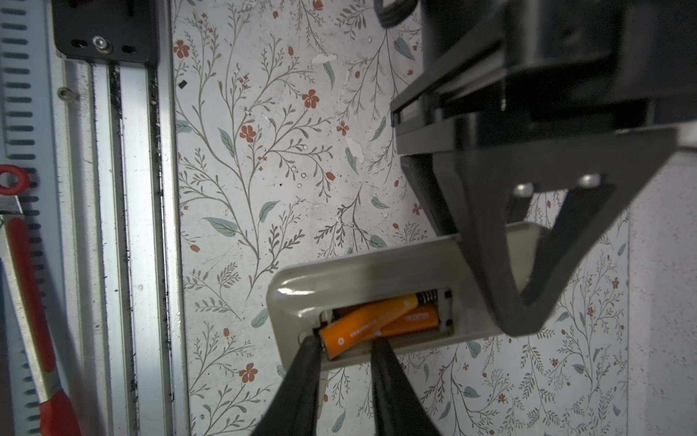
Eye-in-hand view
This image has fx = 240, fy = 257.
* **Up/down (gripper camera) from the gripper axis to the remote control seen at (376, 271):** up
* **the remote control seen at (376, 271) left/right from fingers:** right 0.013 m
* **gripper advance to level with the remote control seen at (376, 271):** 0.012 m
